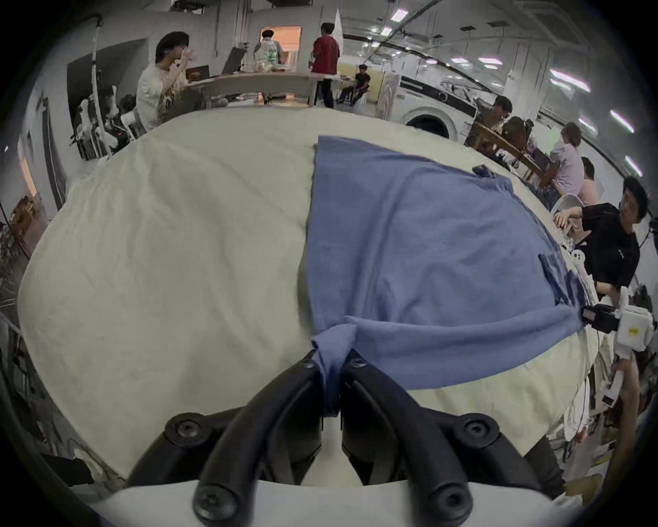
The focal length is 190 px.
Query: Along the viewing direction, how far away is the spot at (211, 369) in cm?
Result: 11.2 cm
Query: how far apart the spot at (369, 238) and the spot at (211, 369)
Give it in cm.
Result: 18.1 cm
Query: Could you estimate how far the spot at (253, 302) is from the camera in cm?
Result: 14.4 cm
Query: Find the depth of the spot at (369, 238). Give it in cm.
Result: 19.2 cm
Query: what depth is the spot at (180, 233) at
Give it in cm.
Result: 16.9 cm
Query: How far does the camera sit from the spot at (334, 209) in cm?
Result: 21.6 cm
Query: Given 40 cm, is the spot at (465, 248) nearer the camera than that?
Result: yes
